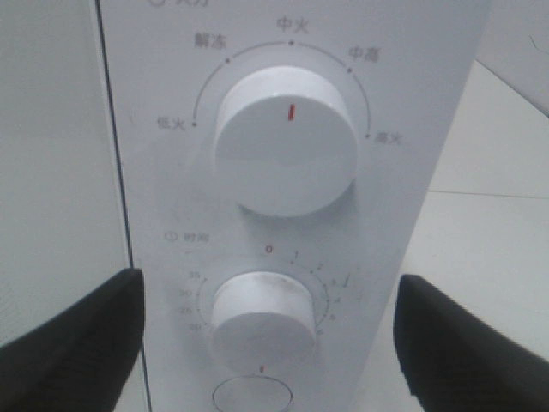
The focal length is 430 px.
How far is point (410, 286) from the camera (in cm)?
11.2
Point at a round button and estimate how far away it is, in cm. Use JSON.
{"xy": [254, 396], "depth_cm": 19.2}
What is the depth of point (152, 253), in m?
0.145
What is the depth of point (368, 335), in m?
0.173
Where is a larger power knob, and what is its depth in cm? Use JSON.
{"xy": [285, 142], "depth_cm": 10.5}
